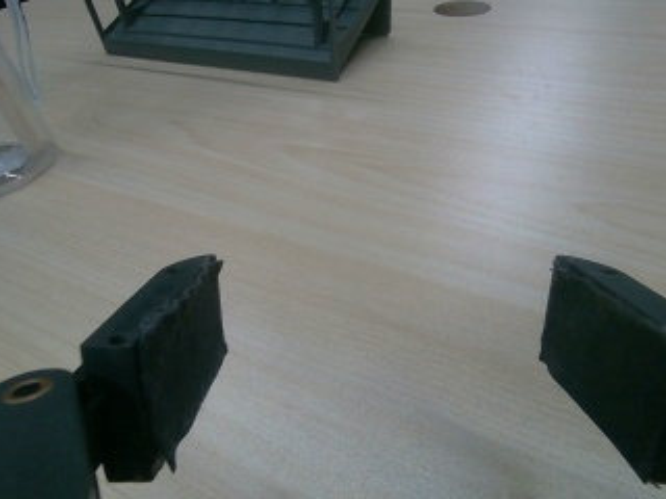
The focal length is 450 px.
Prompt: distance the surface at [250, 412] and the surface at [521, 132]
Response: 19.6 centimetres

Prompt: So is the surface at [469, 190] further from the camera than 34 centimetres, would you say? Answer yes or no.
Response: no

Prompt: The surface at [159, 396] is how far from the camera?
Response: 6.9 centimetres

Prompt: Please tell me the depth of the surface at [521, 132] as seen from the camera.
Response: 23.8 centimetres

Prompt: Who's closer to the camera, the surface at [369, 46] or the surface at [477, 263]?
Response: the surface at [477, 263]

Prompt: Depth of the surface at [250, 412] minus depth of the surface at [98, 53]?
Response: -25.2 centimetres

